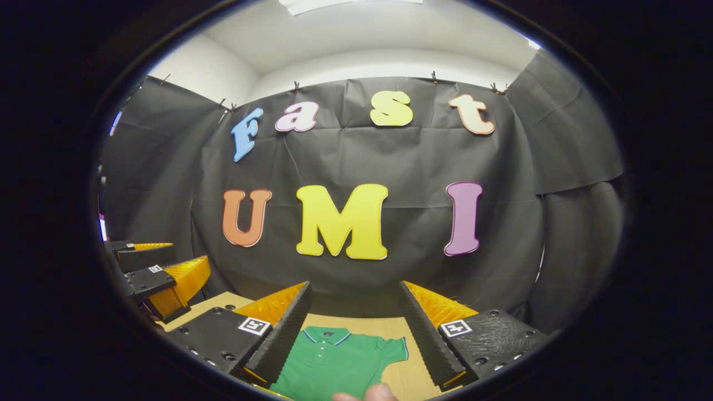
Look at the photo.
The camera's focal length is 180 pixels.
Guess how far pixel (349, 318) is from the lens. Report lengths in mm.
Estimated at 645 millimeters.
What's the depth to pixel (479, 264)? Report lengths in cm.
I'd estimate 56.9 centimeters.
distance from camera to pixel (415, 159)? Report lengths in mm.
Somewhere near 674 millimeters.
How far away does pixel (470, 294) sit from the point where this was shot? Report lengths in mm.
Somewhere near 562 millimeters.
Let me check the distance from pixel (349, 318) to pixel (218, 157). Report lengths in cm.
Best guess: 125.4 centimeters.
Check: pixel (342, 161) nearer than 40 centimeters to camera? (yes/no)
No.
